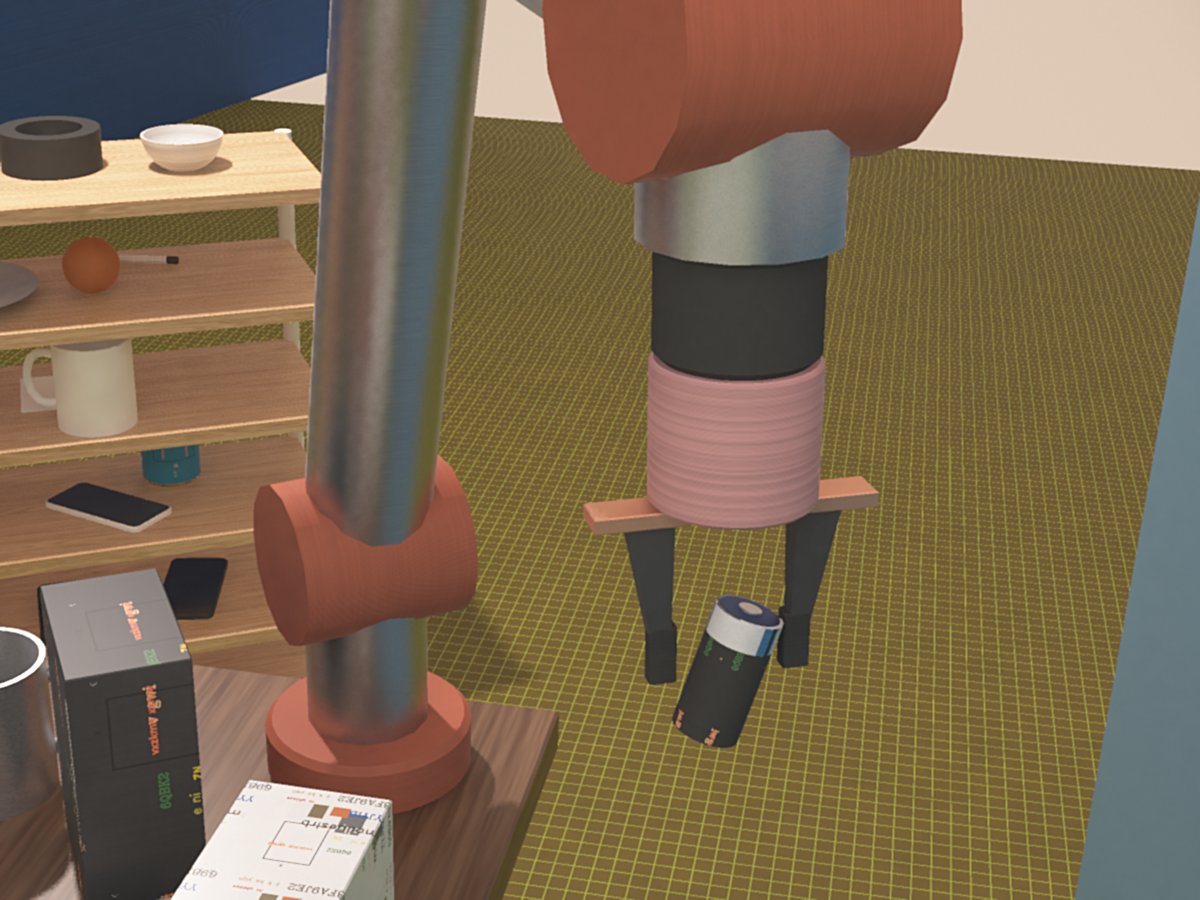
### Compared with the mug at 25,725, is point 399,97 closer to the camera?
Yes

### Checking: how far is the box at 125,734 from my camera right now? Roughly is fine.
0.85 m

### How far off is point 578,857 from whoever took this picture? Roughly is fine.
2.05 m

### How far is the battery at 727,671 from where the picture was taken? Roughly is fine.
0.62 m

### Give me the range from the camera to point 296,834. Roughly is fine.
0.71 m

